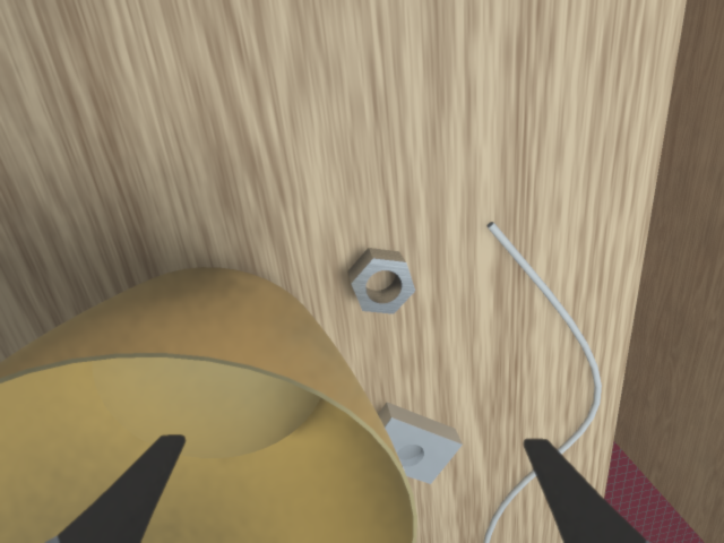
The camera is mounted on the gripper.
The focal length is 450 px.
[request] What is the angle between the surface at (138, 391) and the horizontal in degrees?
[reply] Approximately 0°.
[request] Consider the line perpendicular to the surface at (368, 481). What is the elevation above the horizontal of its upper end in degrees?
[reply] Approximately 11°.
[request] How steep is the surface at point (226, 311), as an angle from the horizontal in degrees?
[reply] Approximately 79°.
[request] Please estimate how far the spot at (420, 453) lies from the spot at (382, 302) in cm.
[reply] Approximately 15 centimeters.
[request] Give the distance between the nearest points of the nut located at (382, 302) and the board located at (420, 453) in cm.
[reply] Approximately 9 centimeters.
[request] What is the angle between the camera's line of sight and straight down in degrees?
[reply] Approximately 25°.
